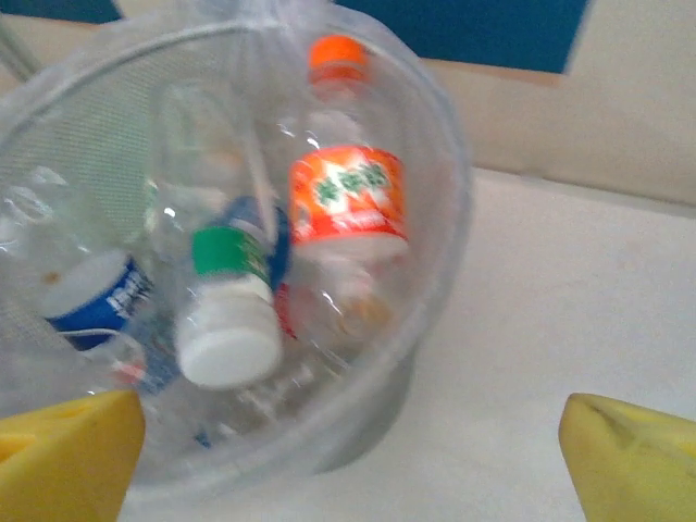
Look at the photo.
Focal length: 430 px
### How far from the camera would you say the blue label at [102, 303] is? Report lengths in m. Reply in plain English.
The blue label at [102, 303] lies at roughly 0.237 meters from the camera.

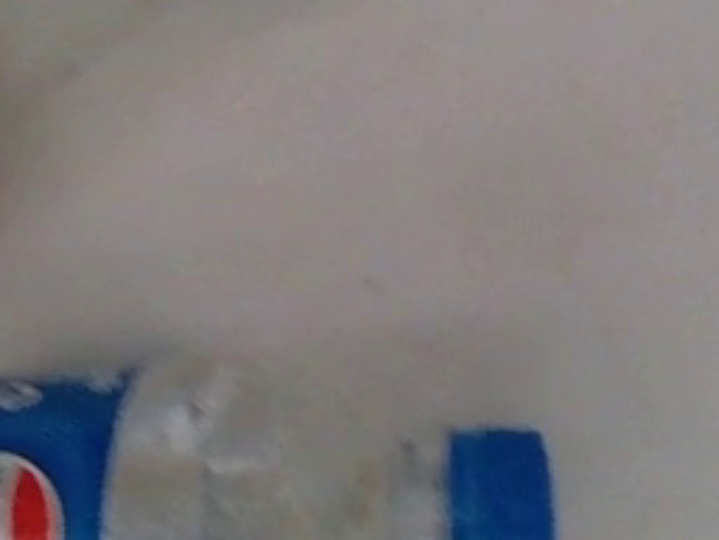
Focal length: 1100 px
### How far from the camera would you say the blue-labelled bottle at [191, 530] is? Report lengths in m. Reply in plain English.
The blue-labelled bottle at [191, 530] lies at roughly 0.184 meters from the camera.

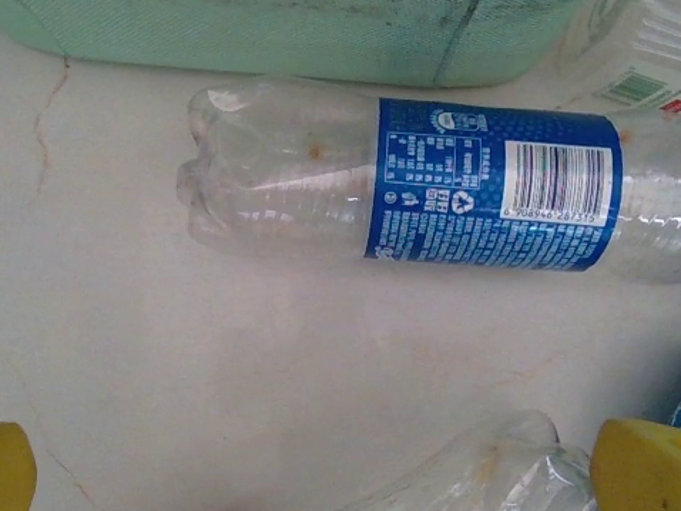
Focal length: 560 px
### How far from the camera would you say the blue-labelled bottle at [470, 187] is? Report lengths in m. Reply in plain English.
The blue-labelled bottle at [470, 187] lies at roughly 0.175 meters from the camera.

